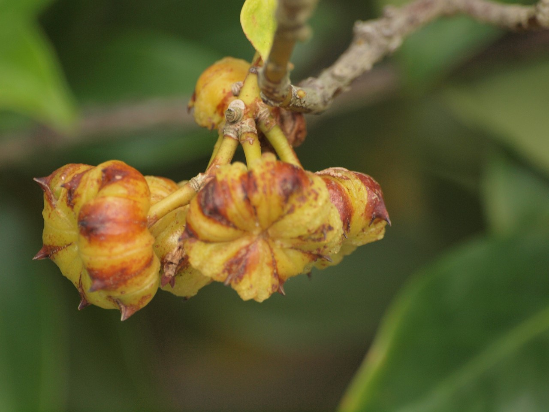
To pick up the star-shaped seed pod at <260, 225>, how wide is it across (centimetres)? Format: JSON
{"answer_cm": 1.9}
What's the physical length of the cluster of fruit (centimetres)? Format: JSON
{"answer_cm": 4.2}
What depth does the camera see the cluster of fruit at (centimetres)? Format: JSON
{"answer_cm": 11.0}
